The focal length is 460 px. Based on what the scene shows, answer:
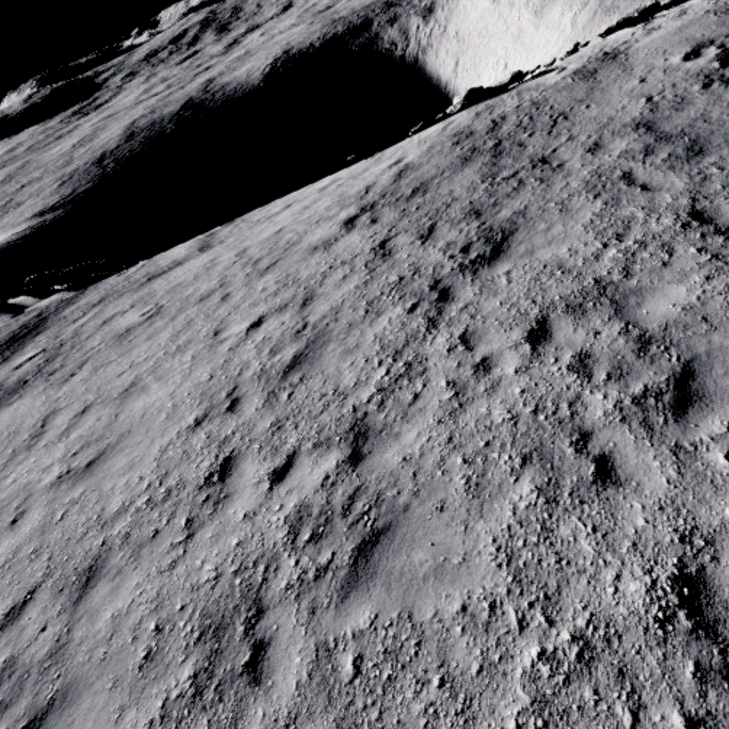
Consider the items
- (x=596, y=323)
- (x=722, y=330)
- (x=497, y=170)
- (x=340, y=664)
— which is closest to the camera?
(x=340, y=664)

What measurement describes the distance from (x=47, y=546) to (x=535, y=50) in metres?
74.5

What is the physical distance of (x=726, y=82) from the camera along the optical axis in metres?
9.54

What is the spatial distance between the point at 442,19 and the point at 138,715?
92172mm

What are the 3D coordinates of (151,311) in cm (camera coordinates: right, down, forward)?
(-559, -143, 1241)

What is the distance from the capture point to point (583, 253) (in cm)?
740

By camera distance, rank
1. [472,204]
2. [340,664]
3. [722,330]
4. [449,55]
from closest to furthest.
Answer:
[340,664] < [722,330] < [472,204] < [449,55]

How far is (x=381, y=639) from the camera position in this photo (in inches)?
182

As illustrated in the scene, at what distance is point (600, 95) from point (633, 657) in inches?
502

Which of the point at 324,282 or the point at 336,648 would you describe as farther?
the point at 324,282

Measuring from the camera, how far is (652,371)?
17.8ft

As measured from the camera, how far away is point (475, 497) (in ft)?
17.2

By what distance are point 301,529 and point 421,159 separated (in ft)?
35.8

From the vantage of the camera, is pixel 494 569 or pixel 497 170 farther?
pixel 497 170

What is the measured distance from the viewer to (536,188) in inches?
371

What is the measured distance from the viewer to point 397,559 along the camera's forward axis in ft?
16.7

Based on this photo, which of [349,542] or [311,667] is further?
[349,542]

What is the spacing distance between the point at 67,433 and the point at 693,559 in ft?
34.2

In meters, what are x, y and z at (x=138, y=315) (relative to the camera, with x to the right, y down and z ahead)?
(-5.98, -1.33, 12.53)

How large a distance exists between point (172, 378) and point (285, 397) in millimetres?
3178

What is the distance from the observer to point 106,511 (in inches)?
294

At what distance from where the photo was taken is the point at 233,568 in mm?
5840

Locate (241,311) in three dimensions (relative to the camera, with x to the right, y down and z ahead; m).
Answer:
(-2.74, -1.22, 10.50)
